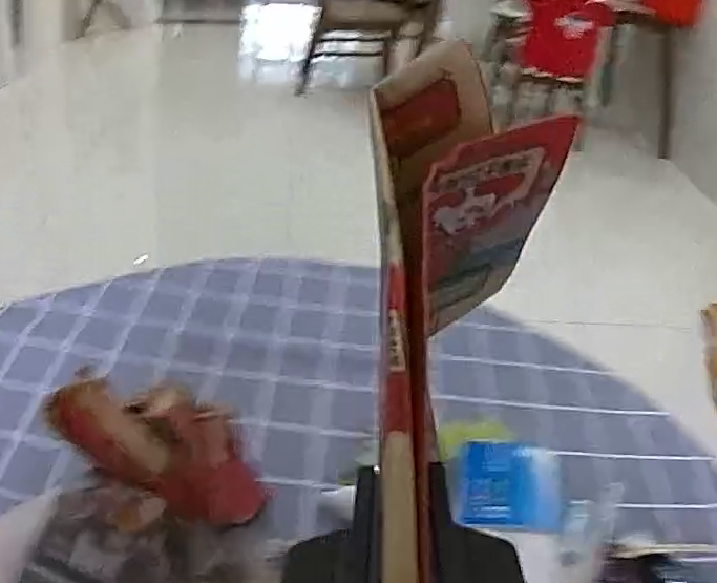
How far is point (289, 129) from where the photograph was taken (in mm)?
2635

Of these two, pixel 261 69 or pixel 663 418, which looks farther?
pixel 261 69

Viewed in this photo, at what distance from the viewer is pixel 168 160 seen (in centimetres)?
227.2

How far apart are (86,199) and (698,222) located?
239.5 centimetres

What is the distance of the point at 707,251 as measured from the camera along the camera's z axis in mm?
2254

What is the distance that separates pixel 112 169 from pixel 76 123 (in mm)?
536

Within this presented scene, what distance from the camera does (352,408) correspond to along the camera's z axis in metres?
0.38

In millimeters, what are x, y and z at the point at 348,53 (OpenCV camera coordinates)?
(-63, -1222, 3155)

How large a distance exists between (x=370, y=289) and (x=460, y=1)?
4117 mm

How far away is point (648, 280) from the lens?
6.547 feet

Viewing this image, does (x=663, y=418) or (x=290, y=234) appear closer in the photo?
(x=663, y=418)

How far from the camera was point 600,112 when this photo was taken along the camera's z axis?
11.728 feet

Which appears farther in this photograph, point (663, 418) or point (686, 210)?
point (686, 210)

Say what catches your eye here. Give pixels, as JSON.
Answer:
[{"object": "flat red box", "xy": [442, 252]}]

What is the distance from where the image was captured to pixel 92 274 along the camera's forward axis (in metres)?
1.65

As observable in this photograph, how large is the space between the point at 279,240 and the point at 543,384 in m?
1.54

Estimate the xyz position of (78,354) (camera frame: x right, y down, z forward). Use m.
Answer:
(-0.181, 0.039, 0.388)

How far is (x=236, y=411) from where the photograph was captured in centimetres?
36.6
